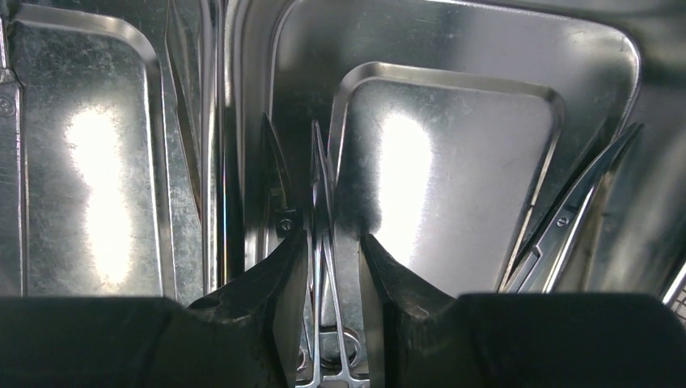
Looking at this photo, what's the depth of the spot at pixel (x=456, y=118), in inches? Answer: about 5.6 in
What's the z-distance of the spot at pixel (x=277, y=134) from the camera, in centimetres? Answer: about 14.0 cm
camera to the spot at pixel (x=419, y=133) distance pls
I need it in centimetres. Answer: about 14.4 cm
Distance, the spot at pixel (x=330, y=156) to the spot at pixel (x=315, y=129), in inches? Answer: about 0.5 in
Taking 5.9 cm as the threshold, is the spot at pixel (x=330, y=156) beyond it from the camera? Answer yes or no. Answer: yes
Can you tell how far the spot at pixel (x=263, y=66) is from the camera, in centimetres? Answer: about 13.0 cm
